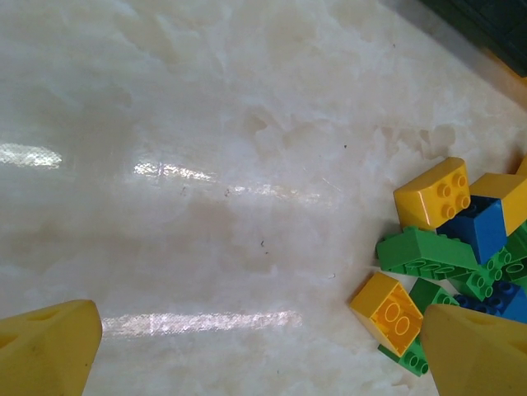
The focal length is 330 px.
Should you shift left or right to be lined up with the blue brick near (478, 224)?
Right
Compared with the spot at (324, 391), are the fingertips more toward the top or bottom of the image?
Top
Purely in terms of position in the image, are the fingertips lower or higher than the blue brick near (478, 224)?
Lower
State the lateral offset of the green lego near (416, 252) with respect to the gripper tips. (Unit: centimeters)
Right 9.6 cm
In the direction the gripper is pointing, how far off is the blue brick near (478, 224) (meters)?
0.125 m
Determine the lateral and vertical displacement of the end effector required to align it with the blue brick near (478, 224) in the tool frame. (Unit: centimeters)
Right 15.1 cm / down 4.1 cm
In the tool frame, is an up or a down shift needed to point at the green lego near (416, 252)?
Down
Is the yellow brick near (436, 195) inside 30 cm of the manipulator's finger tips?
Yes
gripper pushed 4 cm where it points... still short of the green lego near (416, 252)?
Yes
